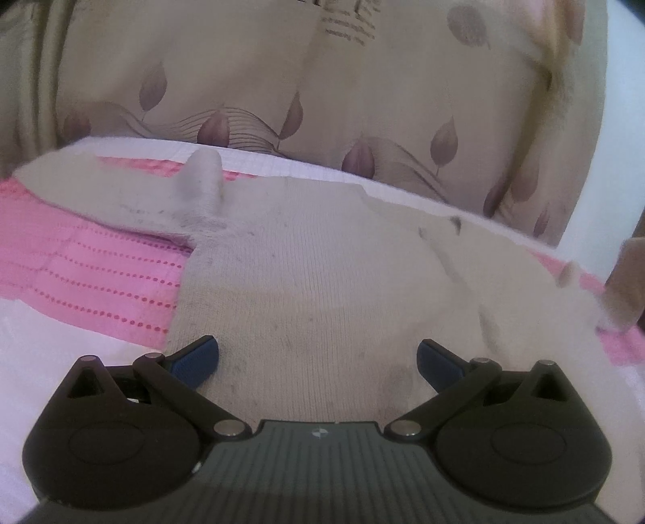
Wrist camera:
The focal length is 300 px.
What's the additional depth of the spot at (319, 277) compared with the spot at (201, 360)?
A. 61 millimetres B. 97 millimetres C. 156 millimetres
B.
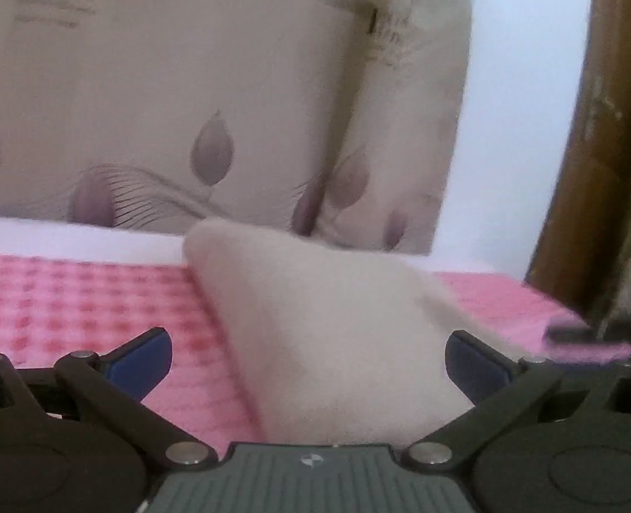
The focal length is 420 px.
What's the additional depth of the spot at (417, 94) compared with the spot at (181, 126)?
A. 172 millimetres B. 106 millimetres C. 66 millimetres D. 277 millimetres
B.
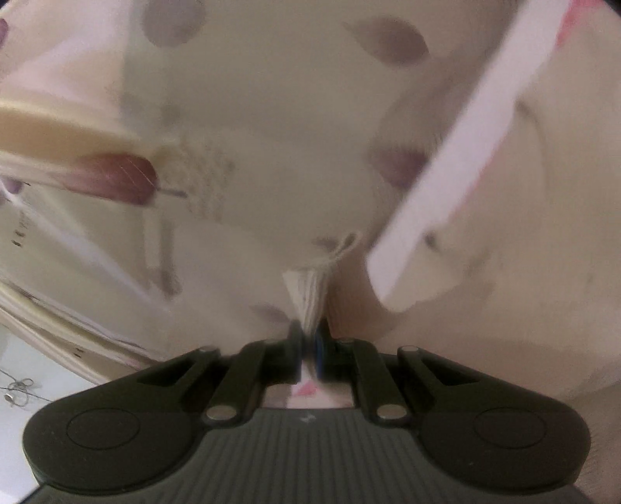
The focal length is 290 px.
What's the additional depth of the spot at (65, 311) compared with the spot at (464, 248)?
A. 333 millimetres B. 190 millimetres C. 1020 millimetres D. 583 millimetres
A.
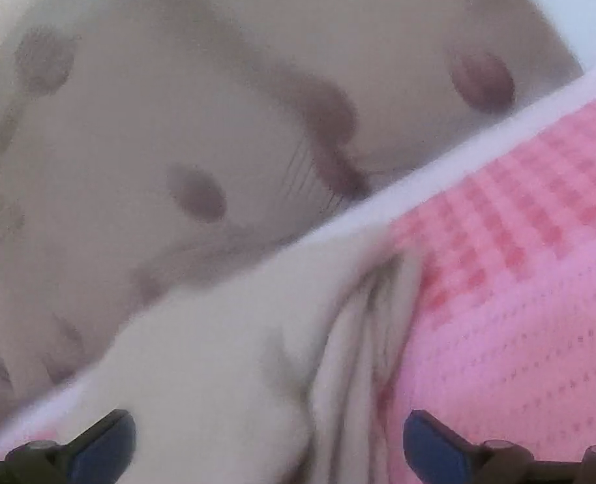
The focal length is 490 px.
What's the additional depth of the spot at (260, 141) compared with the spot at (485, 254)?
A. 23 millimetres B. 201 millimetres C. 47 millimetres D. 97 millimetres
B.
